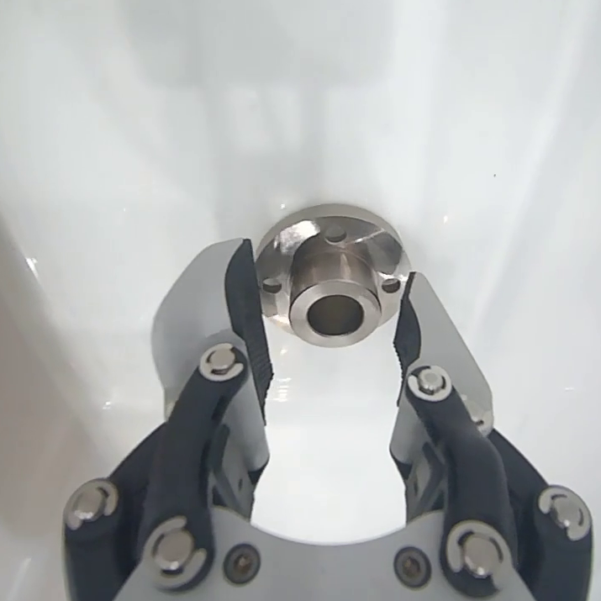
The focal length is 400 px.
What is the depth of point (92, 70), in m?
0.102
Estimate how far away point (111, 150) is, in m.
0.115
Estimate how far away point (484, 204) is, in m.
0.133
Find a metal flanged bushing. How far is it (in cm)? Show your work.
Pixel: (330, 265)
Endpoints: (332, 205), (332, 346)
Size in pixels = 346 − 205 = 141 px
Physical size ≈ 4.9 cm
Distance = focal length × physical size ÷ size in pixels = 400 × 4.9 ÷ 141 = 13.9 cm
